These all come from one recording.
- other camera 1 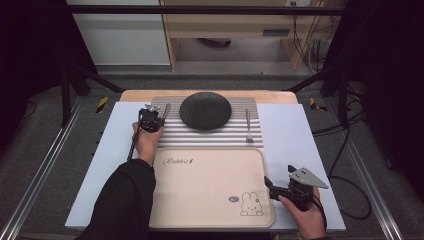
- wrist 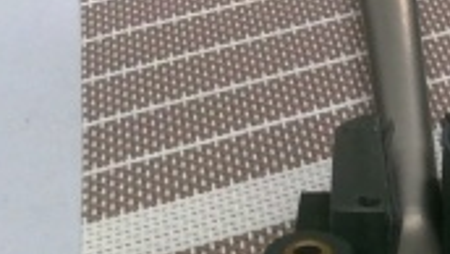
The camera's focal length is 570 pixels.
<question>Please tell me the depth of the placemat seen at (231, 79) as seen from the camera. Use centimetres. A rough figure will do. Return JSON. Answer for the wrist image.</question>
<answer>{"value_cm": 13}</answer>
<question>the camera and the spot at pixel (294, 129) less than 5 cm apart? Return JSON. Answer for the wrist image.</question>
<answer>{"value": false}</answer>
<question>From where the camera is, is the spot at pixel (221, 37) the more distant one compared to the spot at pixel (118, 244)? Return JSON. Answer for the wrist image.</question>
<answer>{"value": true}</answer>
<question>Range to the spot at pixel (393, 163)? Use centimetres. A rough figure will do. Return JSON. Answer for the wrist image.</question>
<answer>{"value_cm": 10}</answer>
